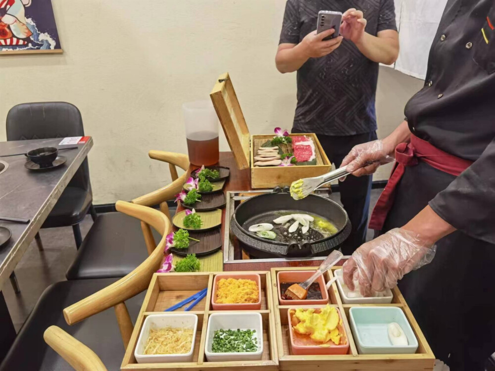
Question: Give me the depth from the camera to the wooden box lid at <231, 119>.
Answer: 138 cm

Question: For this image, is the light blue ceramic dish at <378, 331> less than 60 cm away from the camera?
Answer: No

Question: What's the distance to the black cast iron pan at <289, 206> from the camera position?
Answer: 131 cm

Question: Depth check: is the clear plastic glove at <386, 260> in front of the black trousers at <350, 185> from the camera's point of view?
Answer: Yes

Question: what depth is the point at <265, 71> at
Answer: 236 cm

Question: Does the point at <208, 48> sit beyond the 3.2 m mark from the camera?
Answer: No

